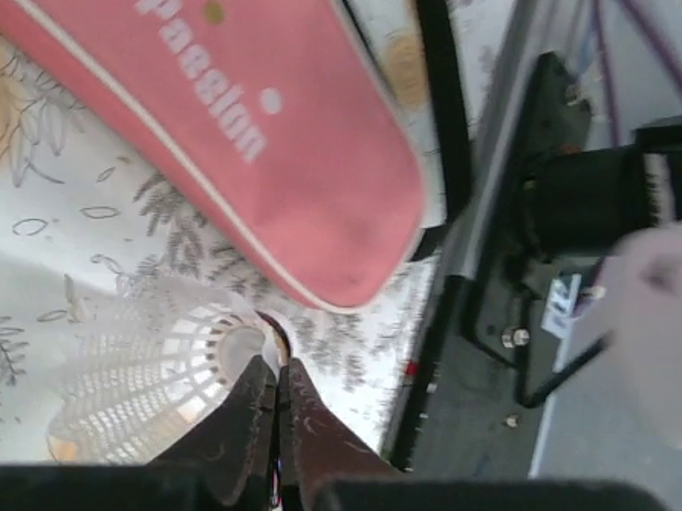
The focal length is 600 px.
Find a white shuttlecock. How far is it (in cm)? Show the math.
Position in the image: (164, 346)
Endpoints: (48, 429), (235, 295)
Size in the image = √((235 − 48)² + (429 − 295)²) = 230 px
True size ≈ 8.7 cm
Distance = focal length × true size / size in the image = 600 × 8.7 / 230 = 22.7 cm
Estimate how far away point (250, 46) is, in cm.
22.7
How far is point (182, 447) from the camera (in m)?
0.088
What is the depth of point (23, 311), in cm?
19.4
